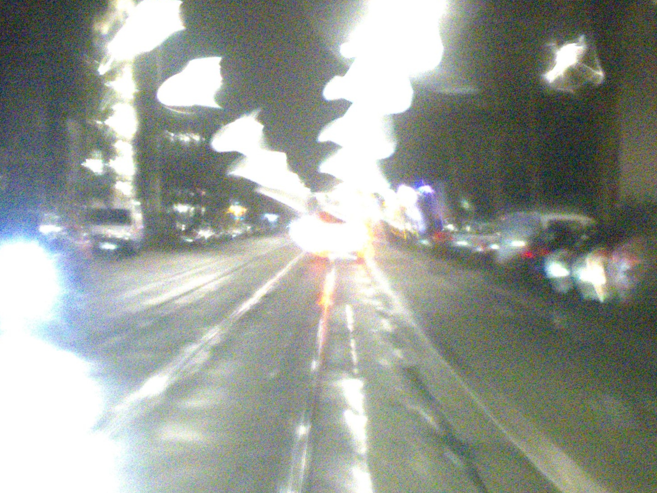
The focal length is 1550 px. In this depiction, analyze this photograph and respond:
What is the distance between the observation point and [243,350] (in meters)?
17.4

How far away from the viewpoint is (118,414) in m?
12.1

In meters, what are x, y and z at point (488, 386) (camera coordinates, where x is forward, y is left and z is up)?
(14.10, -1.45, -1.26)

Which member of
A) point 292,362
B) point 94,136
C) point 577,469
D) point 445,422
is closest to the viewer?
point 577,469

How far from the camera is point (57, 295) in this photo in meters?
21.1

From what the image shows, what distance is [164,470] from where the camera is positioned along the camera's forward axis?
9.21 meters

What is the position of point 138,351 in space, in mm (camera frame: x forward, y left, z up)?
(17558, 2145, -1176)

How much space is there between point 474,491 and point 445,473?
69 centimetres

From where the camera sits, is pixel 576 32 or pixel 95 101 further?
pixel 95 101

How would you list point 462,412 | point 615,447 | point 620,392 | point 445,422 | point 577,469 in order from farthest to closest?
point 620,392 > point 462,412 > point 445,422 > point 615,447 > point 577,469

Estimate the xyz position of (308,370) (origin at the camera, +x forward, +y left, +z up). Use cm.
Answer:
(1553, 20, -123)

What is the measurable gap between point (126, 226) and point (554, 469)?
54.9 metres

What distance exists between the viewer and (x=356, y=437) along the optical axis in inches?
420

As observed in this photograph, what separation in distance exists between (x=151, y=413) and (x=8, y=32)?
31079 millimetres

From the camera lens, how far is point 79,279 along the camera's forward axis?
21.0 meters

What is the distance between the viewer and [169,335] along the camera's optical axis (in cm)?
1999

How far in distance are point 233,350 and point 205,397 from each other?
4381 mm

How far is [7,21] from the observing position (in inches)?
1642

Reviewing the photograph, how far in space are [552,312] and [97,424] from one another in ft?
54.9

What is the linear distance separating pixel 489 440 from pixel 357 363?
17.6 ft

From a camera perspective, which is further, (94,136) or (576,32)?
(94,136)

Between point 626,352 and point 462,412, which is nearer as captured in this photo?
point 462,412

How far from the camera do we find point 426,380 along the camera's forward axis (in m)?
14.6
